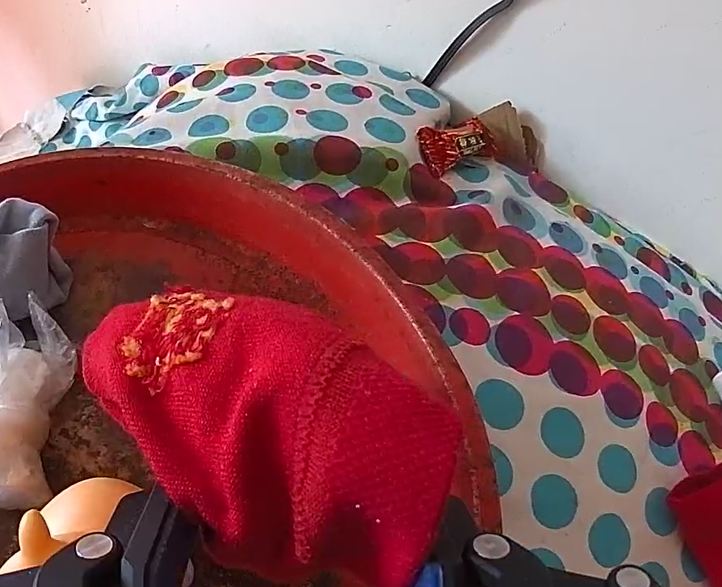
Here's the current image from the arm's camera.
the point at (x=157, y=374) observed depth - 9.0 cm.
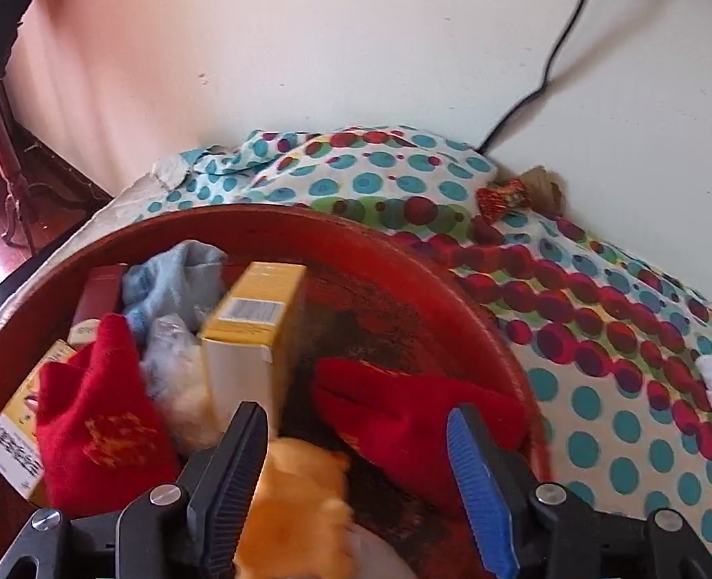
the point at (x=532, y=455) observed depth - 17.3 cm.
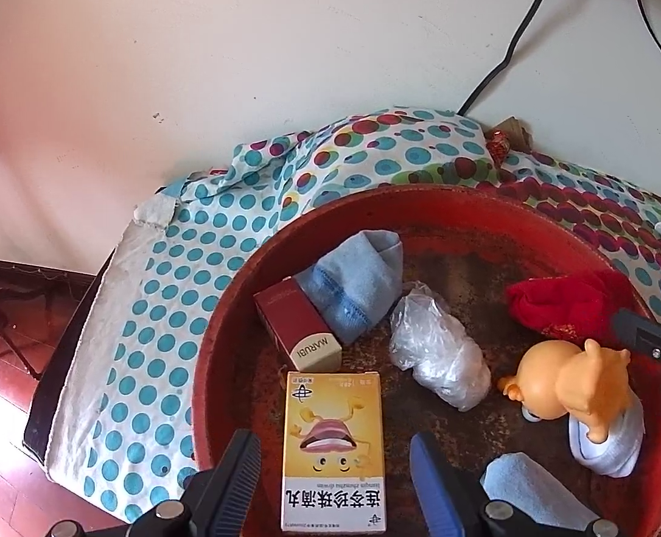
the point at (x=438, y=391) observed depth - 19.3 cm.
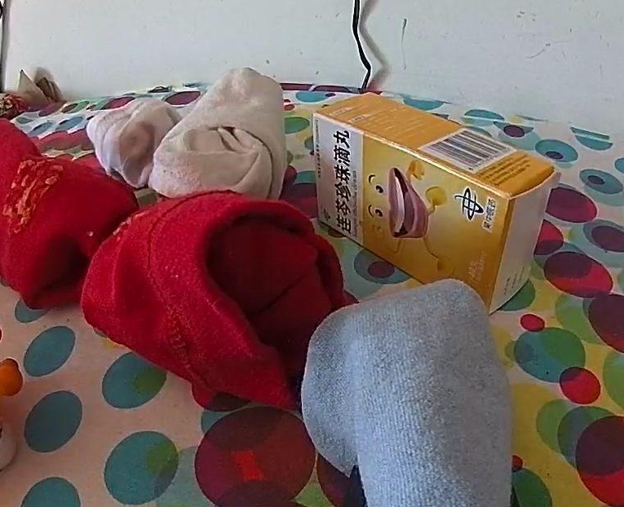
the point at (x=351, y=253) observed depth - 19.5 cm.
